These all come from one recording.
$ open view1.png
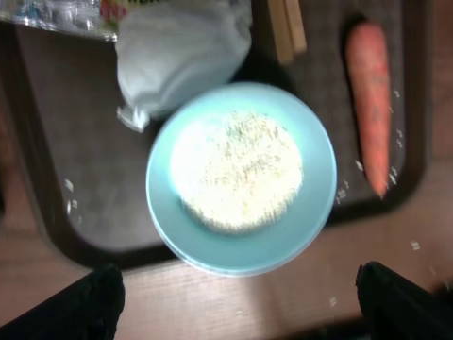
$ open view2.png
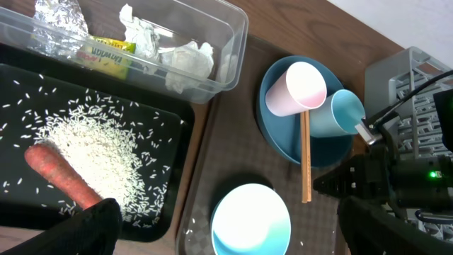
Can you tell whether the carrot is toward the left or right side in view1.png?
right

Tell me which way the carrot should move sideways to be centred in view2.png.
right

